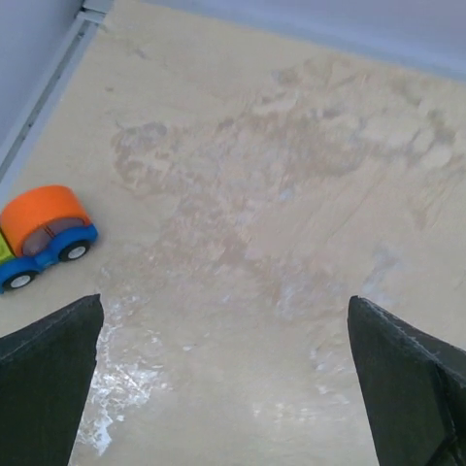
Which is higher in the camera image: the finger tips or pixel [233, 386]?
The finger tips
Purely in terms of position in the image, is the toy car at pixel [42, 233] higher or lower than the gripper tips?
Higher
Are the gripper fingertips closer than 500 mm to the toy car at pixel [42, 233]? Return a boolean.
True
